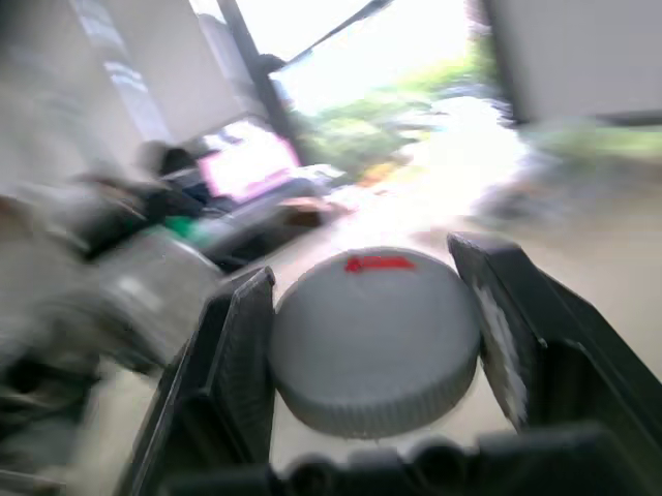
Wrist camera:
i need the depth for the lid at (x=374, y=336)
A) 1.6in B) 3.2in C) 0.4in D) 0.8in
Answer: B) 3.2in
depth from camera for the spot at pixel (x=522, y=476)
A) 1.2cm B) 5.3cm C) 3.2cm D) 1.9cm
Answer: B) 5.3cm
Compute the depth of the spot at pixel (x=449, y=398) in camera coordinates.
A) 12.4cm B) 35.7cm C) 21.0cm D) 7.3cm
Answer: D) 7.3cm
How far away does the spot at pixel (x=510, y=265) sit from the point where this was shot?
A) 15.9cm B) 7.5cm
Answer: B) 7.5cm
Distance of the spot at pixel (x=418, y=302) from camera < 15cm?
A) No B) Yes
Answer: B) Yes
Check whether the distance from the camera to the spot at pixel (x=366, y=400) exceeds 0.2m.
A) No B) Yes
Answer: A) No
